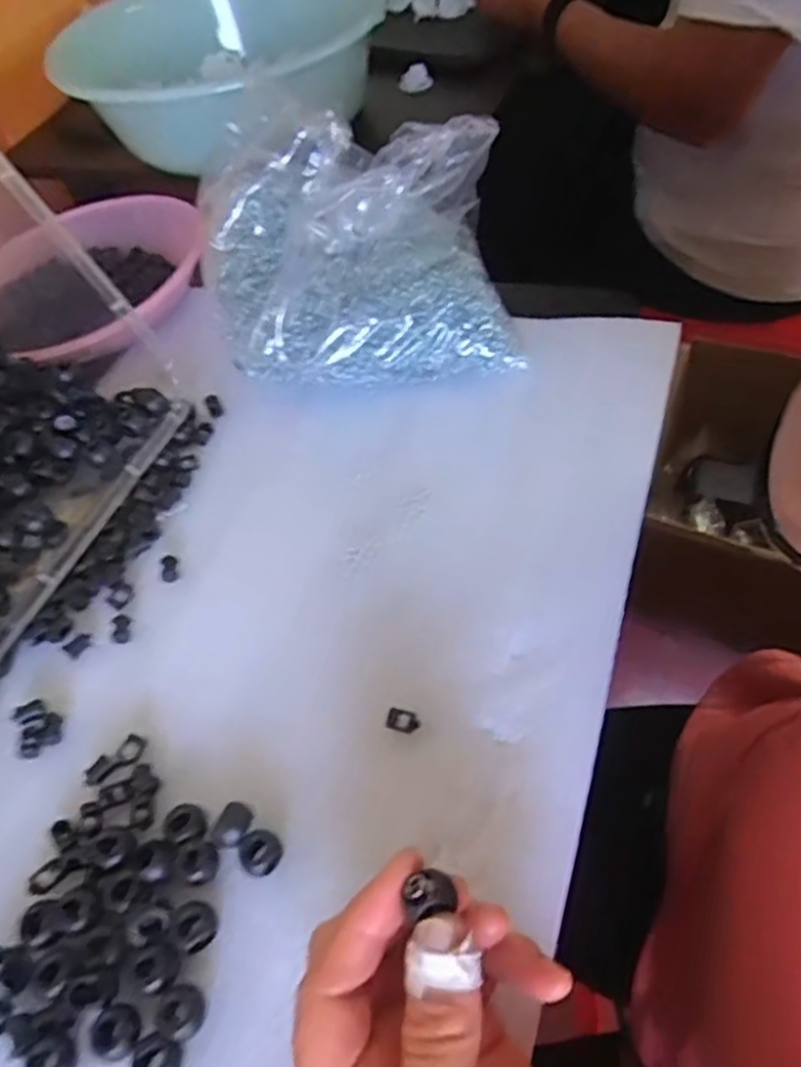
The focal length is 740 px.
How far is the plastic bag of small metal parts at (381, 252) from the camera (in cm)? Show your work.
Edge pixels: (203, 267), (485, 269)
True span ≈ 17.1 cm
Span in the image = √((485 - 203)² + (269 - 267)²) = 282 px
Distance = focal length · true span / span in the image = 740 · 17.1 / 282 = 44.9 cm
